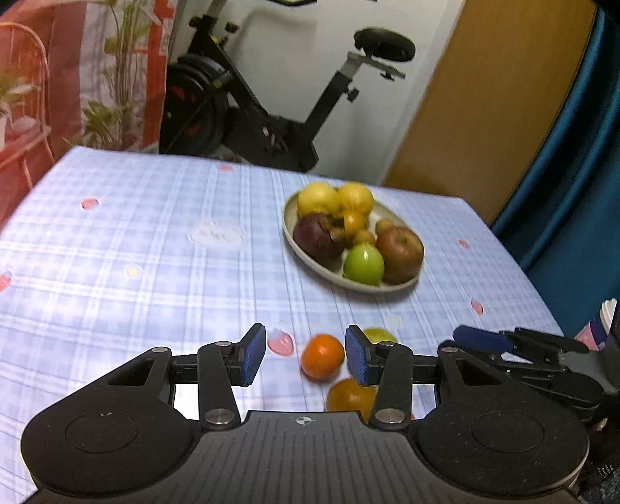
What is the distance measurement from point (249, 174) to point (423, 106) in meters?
0.42

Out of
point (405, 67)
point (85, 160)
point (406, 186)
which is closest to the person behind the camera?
point (85, 160)

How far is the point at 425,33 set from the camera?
82.3 cm

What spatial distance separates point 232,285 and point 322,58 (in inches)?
45.11

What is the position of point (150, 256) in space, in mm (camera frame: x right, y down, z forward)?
(-160, -6, 273)

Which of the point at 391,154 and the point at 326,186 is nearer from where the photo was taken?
the point at 326,186

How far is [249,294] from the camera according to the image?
27.7cm

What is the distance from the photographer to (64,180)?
313mm

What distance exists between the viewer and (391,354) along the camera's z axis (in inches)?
3.68

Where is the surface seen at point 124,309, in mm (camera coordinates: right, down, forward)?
(-162, 44, 223)

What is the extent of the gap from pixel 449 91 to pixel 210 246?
57.6 centimetres

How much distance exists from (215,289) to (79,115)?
2.555 feet

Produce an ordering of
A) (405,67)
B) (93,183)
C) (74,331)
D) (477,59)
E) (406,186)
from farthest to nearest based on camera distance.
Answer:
1. (405,67)
2. (406,186)
3. (477,59)
4. (93,183)
5. (74,331)

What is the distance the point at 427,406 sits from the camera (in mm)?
232

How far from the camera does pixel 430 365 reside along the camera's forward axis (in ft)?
0.29

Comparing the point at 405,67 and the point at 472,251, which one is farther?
the point at 405,67

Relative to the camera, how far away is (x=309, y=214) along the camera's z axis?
0.998 ft

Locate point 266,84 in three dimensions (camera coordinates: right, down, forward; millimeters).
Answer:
(-170, -801, 1126)

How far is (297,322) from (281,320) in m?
0.01

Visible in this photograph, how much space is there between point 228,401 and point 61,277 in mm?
275

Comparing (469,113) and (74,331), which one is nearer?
(74,331)

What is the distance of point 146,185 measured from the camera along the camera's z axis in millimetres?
353

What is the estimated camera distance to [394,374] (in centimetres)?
7.9
